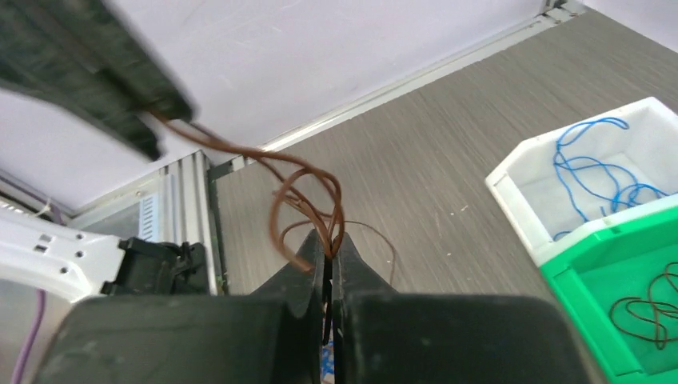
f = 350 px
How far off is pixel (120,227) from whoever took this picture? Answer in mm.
About 610 millimeters
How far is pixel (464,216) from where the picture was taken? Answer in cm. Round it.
About 44 centimeters
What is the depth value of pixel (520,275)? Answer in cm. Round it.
About 38 centimeters
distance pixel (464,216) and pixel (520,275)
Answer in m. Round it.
About 0.09 meters
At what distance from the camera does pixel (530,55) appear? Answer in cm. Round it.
About 56 centimeters
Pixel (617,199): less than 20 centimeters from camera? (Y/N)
N
